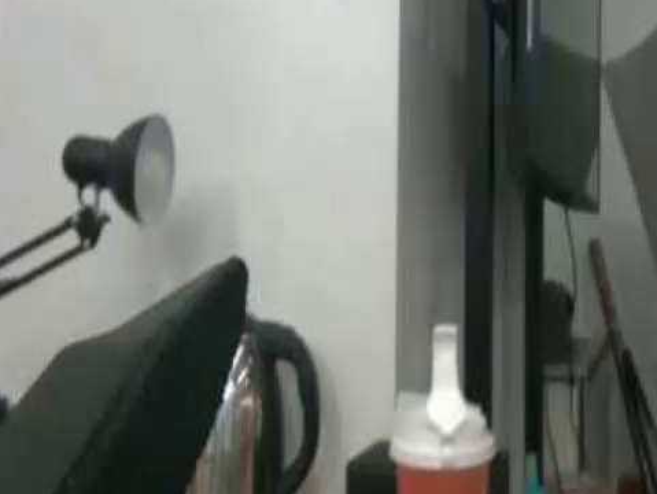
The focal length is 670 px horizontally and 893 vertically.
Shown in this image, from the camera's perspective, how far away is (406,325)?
1031 millimetres

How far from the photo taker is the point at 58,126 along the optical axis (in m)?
1.31

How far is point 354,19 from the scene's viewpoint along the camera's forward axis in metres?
1.04

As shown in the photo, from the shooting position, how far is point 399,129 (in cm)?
101.3

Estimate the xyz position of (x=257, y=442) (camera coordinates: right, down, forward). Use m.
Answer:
(-0.094, 0.206, 0.989)

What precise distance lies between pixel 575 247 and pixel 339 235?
81.12 inches

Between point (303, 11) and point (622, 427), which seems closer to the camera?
point (303, 11)

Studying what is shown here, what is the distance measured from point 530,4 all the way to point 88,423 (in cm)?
87.3

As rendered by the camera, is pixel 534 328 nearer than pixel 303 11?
No

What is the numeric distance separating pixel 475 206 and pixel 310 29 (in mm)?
339

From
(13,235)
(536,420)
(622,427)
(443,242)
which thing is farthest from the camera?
(622,427)

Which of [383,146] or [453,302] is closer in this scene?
[383,146]

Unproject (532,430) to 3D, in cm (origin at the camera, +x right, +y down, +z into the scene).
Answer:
(48.4, 32.7, 152.9)

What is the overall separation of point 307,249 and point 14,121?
63.5 centimetres

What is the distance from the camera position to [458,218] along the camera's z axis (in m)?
1.20

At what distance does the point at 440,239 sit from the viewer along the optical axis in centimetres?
113.6

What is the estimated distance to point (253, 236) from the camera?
3.671 feet

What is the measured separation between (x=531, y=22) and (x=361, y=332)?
428mm

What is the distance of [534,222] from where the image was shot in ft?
4.95

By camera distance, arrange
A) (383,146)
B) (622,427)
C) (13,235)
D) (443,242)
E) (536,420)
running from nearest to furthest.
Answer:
(383,146) → (443,242) → (13,235) → (536,420) → (622,427)

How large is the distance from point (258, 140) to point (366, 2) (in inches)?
9.65

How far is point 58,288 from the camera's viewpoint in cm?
130.1

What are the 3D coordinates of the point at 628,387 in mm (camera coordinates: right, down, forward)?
(1238, 443, 2592)
